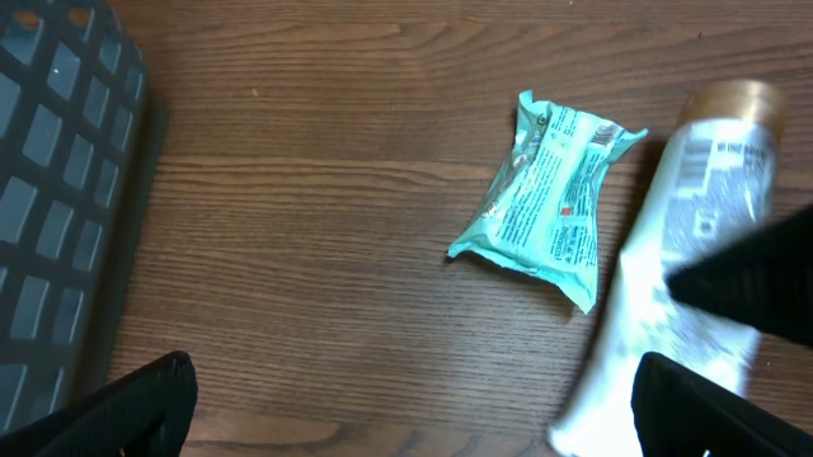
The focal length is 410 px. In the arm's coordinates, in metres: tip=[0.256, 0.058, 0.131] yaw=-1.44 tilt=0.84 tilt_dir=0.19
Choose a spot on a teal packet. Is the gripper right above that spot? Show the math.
Teal packet: pixel (531, 232)
Where the gripper would land: (422, 387)
Error right in the picture ≈ 0.060 m
Error up in the picture ≈ 0.077 m
Picture right, in the arm's axes = (cos(yaw), sin(yaw)) = (cos(-1.44), sin(-1.44)) = (0.130, -0.991)
Picture up, in the arm's axes = (-sin(yaw), cos(yaw)) = (0.991, 0.130)
Move = error right × picture right + error up × picture up = 0.060 × (0.130, -0.991) + 0.077 × (0.991, 0.130) = (0.084, -0.049) m
Target = tip + move = (0.256, 0.058) + (0.084, -0.049) = (0.340, 0.009) m
Distance to move = √(0.084² + (-0.049)²) = 0.097 m
Lined up (within 0.02 m)? 0.097 ≥ 0.02, so no
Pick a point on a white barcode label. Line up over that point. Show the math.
White barcode label: pixel (607, 131)
Where the gripper would land: (422, 387)
Error right in the picture ≈ 0.110 m
Error up in the picture ≈ 0.141 m
Picture right, in the arm's axes = (cos(yaw), sin(yaw)) = (cos(-1.44), sin(-1.44)) = (0.130, -0.991)
Picture up, in the arm's axes = (-sin(yaw), cos(yaw)) = (0.991, 0.130)
Move = error right × picture right + error up × picture up = 0.110 × (0.130, -0.991) + 0.141 × (0.991, 0.130) = (0.154, -0.091) m
Target = tip + move = (0.256, 0.058) + (0.154, -0.091) = (0.410, -0.033) m
Distance to move = √(0.154² + (-0.091)²) = 0.179 m
Lined up before the move (within 0.02 m)? 0.179 ≥ 0.02, so no
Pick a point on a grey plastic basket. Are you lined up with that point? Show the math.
Grey plastic basket: pixel (83, 118)
Where the gripper would land: (422, 387)
Error right in the picture ≈ -0.166 m
Error up in the picture ≈ 0.123 m
Picture right, in the arm's axes = (cos(yaw), sin(yaw)) = (cos(-1.44), sin(-1.44)) = (0.130, -0.991)
Picture up, in the arm's axes = (-sin(yaw), cos(yaw)) = (0.991, 0.130)
Move = error right × picture right + error up × picture up = -0.166 × (0.130, -0.991) + 0.123 × (0.991, 0.130) = (0.100, 0.180) m
Target = tip + move = (0.256, 0.058) + (0.100, 0.180) = (0.356, 0.238) m
Distance to move = √(0.100² + 0.180²) = 0.206 m
Lined up (within 0.02 m)? 0.206 ≥ 0.02, so no
